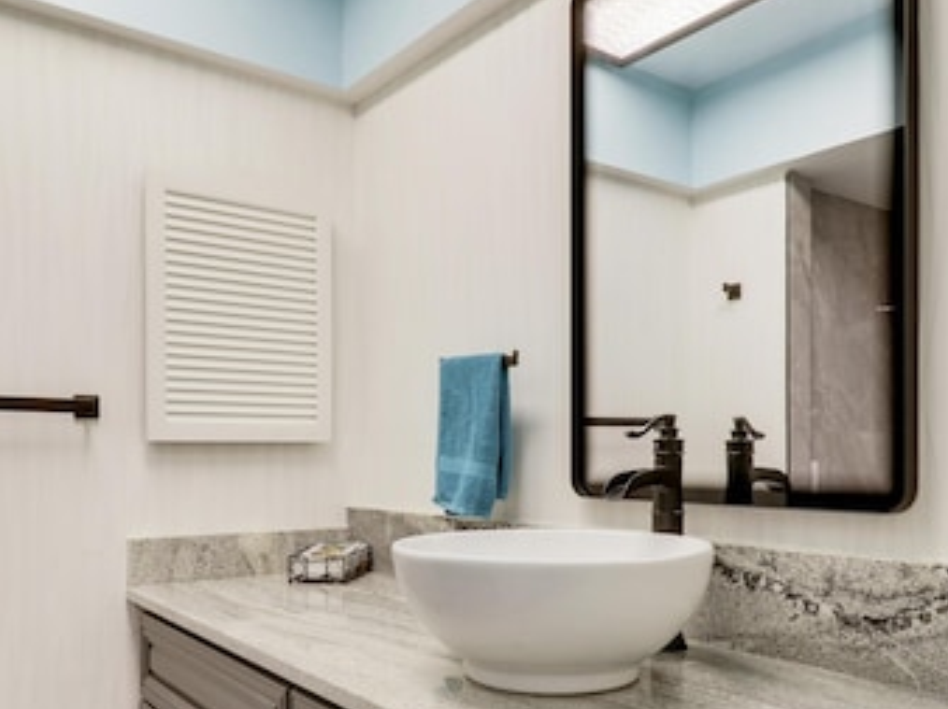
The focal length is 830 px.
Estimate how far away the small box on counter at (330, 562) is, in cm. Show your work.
Endpoints: (288, 564), (373, 559)
Physical span ≈ 19.5 cm
Span in the image = √((373 - 288)² + (564 - 559)²) = 85 px
Distance from the camera = focal length · physical span / span in the image = 830 · 19.5 / 85 = 190.4 cm
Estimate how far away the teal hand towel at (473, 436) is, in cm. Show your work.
Endpoints: (478, 353), (470, 519)
Physical span ≈ 33.3 cm
Span in the image = √((478 - 470)² + (519 - 353)²) = 166 px
Distance from the camera = focal length · physical span / span in the image = 830 · 33.3 / 166 = 166.5 cm
